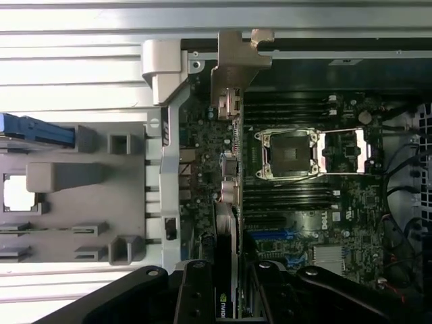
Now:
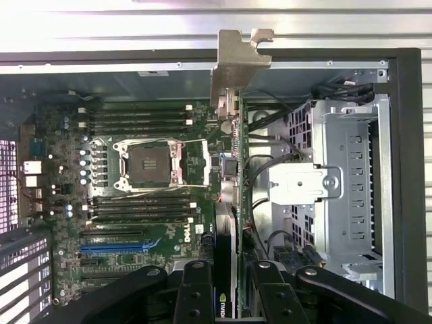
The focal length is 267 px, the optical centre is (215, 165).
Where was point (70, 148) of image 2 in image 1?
[212, 137]
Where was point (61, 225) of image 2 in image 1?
[203, 214]
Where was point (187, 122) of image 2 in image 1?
[332, 112]
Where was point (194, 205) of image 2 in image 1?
[338, 193]
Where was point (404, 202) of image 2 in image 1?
out of view
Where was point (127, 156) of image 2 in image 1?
[268, 146]
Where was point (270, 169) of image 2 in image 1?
out of view
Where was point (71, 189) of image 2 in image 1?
[213, 178]
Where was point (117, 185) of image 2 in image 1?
[259, 173]
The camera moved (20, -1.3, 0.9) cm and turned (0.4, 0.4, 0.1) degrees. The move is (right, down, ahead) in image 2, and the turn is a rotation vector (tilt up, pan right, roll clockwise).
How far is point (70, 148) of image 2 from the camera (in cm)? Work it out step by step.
Match in image 1: (212, 137)
Lens distortion: small
Corrected for the turn = (212, 137) rotated by (-0.4, -0.4, -0.1) degrees = (210, 139)
Shift in x = 210 − 70 = 140 px
Pixels from centre = 210 − 215 = -5 px
Depth = (focal length × move right − pixels from centre × move ahead) / shift = (267 × 20 − (-5) × 0.9) / 140 = (5340 − (-4.5)) / 140 = 5344.5 / 140 = 38.2 cm
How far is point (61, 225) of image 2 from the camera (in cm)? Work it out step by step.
Match in image 1: (203, 214)
Lens distortion: small
Corrected for the turn = (203, 214) rotated by (-0.4, -0.4, -0.1) degrees = (201, 216)
Shift in x = 201 − 61 = 140 px
Pixels from centre = 201 − 215 = -14 px
Depth = (focal length × move right − pixels from centre × move ahead) / shift = (267 × 20 − (-14) × 0.9) / 140 = (5340 − (-12.6)) / 140 = 5352.6 / 140 = 38.2 cm
